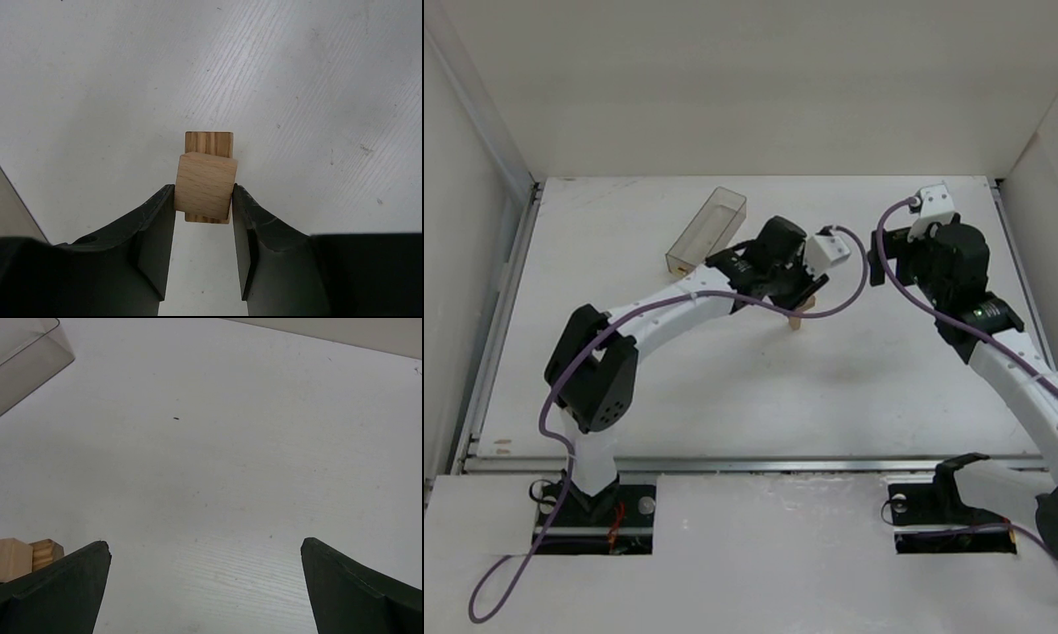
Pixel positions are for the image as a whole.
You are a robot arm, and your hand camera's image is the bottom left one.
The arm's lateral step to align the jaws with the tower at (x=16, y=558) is 5.8 in left.
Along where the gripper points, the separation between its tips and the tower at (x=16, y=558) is 2.0 in.
